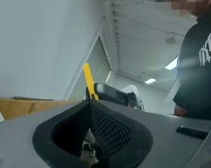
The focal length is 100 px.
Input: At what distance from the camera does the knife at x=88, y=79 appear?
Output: around 0.190 m
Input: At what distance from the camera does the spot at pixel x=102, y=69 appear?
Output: around 4.014 m
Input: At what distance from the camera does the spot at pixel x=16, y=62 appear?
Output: around 0.562 m
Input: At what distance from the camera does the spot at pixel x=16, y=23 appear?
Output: around 0.402 m
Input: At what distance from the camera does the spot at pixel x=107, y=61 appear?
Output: around 4.064 m
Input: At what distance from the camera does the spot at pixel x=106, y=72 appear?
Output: around 4.815 m
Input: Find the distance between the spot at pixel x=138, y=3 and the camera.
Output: around 1.298 m
